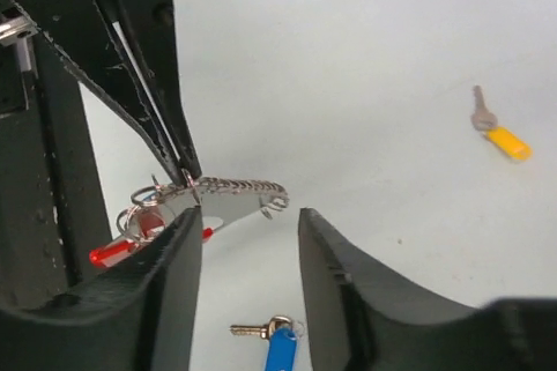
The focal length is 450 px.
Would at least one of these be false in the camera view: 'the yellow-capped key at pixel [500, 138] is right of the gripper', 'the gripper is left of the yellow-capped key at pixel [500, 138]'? no
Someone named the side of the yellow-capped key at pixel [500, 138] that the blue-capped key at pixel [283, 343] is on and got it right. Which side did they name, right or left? left
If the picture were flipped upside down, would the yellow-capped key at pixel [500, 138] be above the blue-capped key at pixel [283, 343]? no
